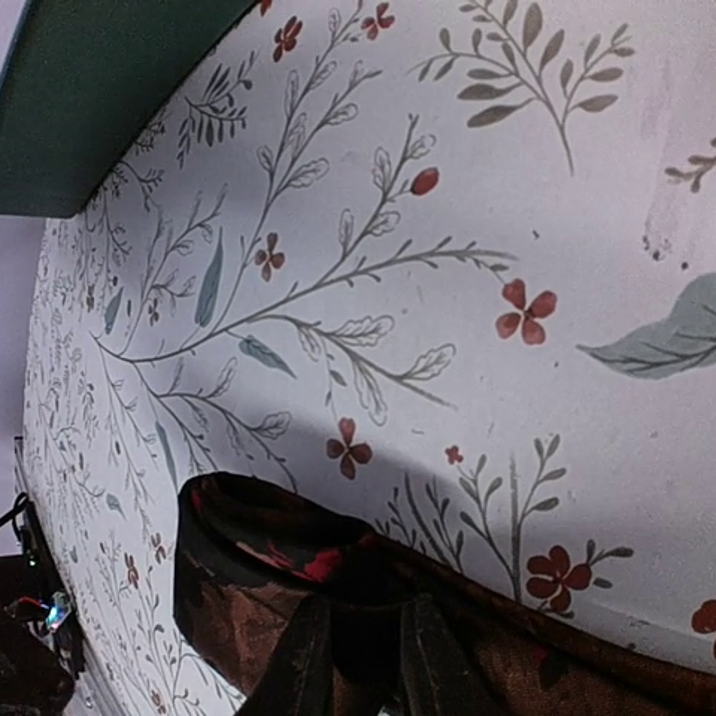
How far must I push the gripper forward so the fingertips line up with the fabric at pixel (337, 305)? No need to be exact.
about 6 cm

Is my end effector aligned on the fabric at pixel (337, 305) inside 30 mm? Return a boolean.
false

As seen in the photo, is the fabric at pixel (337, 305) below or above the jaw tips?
above

